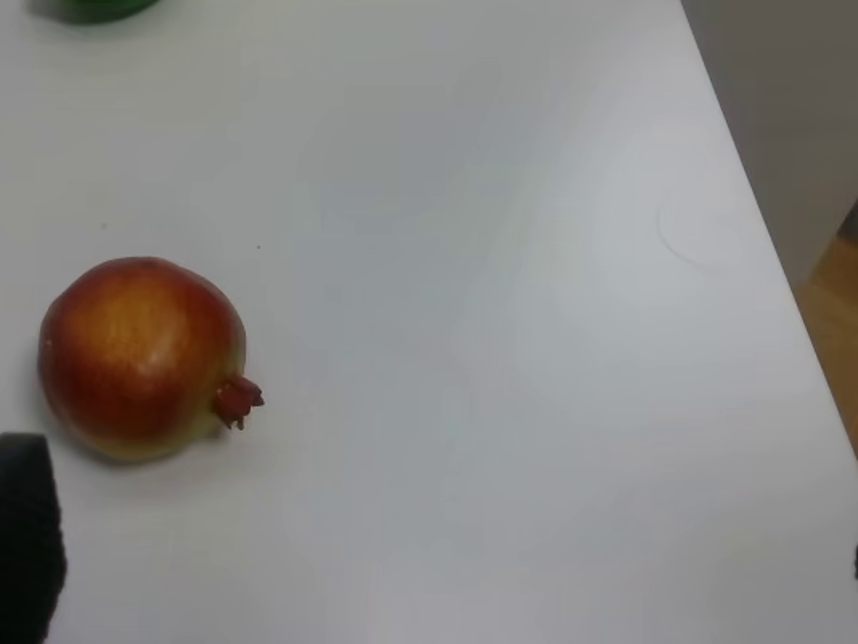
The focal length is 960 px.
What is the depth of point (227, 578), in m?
0.349
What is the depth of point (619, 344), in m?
0.407
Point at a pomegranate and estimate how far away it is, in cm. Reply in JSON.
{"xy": [142, 339], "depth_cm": 33.9}
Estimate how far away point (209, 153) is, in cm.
49.0
